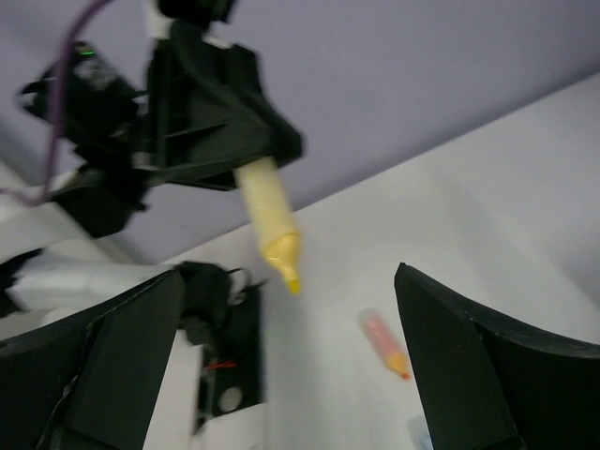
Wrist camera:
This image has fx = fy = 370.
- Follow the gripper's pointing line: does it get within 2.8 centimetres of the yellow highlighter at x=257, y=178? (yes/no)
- Yes.
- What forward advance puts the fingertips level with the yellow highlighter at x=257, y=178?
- 60 millimetres forward.
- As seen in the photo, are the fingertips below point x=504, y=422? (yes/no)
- No.
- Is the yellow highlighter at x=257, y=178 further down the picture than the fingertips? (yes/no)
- No.
